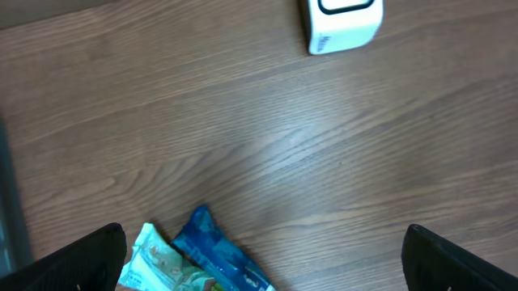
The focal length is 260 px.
The lateral correction needed for the blue snack packet at [200, 239] is to the left.
In the wrist camera view, aligning the jaws with the green packet at [157, 271] takes a move of 0.120 meters to the left and 0.194 meters down.
Going by the hand-eye camera, the hand must shift toward the blue snack packet at [200, 239] down.
Moving straight along its axis, the tool tip reaches the level of the green packet at [157, 271] after 0.139 meters.
